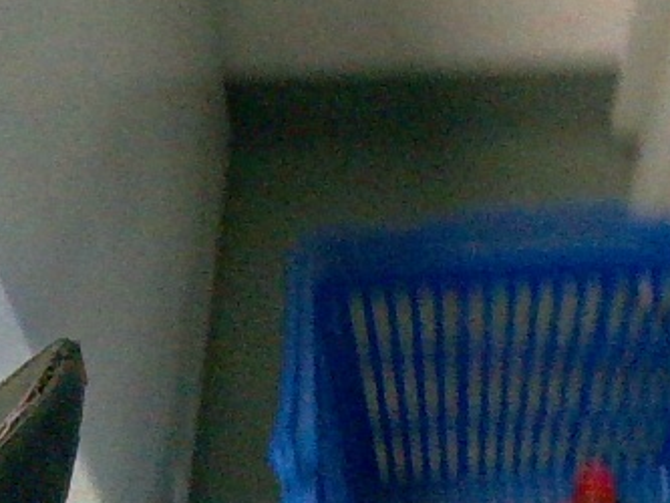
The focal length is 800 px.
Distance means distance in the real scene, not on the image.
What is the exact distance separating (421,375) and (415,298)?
0.243 feet

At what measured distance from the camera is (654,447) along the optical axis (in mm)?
614

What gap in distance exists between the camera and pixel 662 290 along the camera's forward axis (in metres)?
0.497

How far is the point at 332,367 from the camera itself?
0.518 m

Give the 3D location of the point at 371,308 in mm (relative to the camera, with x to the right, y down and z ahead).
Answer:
(22, 35, 503)

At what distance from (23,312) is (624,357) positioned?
398mm

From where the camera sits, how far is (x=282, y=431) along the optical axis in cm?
39.7

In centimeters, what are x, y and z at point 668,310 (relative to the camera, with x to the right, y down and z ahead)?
(21.2, 3.7, 51.0)

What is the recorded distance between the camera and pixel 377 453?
60.5cm

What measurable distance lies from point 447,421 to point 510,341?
9.0 cm

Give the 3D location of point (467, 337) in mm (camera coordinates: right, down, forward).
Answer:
(87, 55, 530)

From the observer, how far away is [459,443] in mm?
607

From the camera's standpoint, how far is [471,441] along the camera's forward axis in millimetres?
606

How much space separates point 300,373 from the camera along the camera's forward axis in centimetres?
43.4

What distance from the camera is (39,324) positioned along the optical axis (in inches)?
13.01
